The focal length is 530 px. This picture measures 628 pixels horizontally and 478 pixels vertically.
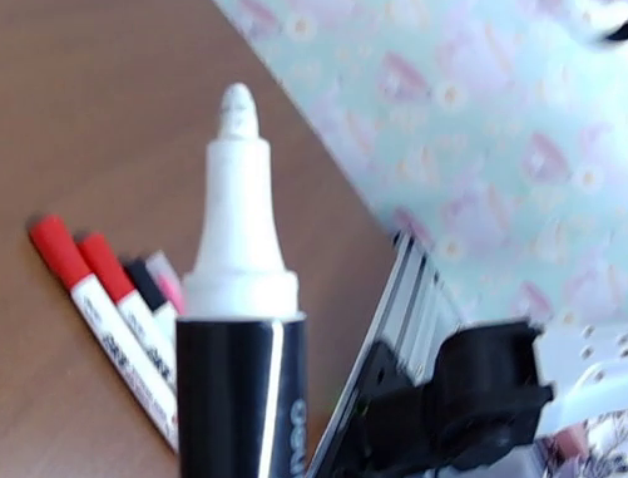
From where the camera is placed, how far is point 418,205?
633 mm

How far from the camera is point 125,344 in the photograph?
0.24 m

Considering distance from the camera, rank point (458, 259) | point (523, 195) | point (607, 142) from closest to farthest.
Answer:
1. point (607, 142)
2. point (523, 195)
3. point (458, 259)

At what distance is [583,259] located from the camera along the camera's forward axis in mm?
591

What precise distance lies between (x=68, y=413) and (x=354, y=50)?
0.50 m

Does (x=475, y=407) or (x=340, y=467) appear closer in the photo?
(x=475, y=407)

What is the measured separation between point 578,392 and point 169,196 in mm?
292

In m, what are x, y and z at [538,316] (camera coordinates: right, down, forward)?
(0.295, 0.093, 0.637)

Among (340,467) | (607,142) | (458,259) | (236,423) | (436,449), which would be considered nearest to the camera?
(236,423)

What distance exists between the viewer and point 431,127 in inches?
23.25

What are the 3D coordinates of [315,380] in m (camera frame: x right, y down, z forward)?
(0.002, 0.102, 0.376)

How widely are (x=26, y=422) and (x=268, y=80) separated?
0.42 m

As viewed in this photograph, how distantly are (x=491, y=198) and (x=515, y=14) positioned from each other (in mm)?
220

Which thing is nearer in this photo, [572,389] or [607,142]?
[572,389]

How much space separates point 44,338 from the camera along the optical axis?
8.76 inches

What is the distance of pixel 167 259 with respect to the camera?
311 mm

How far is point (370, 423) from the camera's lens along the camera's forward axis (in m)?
0.36

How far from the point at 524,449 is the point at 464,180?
403 millimetres

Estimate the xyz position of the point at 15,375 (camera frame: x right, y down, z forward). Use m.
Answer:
(-0.132, 0.059, 0.202)

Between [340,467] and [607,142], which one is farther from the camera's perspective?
[607,142]

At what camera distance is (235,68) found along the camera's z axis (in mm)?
486

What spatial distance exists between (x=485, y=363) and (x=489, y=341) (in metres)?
0.01

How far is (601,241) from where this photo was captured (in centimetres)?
57.4
